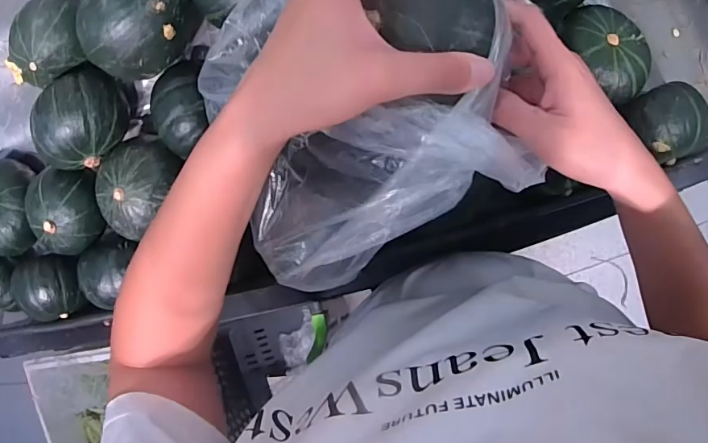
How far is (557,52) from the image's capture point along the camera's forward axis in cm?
24.9

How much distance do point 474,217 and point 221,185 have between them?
0.690ft

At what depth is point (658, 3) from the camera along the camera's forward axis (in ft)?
1.45

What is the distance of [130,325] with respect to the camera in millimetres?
287

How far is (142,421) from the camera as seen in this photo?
26.2cm

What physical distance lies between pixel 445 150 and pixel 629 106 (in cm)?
23.0

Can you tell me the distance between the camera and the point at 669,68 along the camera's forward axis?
17.30 inches

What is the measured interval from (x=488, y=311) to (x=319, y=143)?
0.527ft

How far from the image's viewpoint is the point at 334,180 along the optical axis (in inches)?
10.34

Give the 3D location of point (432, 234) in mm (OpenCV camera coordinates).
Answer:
(63, 11, 399)

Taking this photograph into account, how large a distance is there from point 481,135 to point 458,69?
0.133 ft

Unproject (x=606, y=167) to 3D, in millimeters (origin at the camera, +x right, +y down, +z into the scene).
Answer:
(140, -28, 250)

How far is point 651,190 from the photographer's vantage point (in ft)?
0.84

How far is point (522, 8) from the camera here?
0.25 metres

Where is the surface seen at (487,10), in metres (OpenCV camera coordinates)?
(0.064, -0.101, 0.217)

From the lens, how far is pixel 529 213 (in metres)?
0.39

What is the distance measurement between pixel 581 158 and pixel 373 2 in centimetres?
14.0

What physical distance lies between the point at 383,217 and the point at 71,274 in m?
0.35
